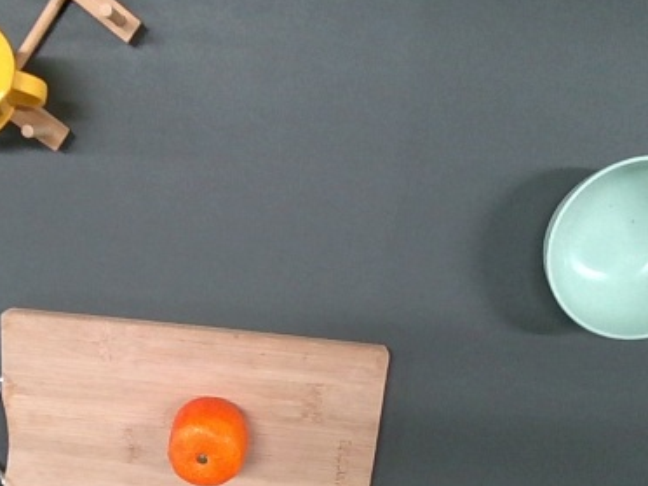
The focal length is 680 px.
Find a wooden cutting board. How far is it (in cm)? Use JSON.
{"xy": [94, 385], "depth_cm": 58.6}
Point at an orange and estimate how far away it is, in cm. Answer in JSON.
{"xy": [206, 446], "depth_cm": 53.3}
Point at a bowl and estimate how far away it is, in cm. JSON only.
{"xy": [645, 236], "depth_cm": 52.8}
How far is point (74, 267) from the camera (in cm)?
57.3
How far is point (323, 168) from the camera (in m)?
0.54
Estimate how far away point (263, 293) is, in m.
0.57
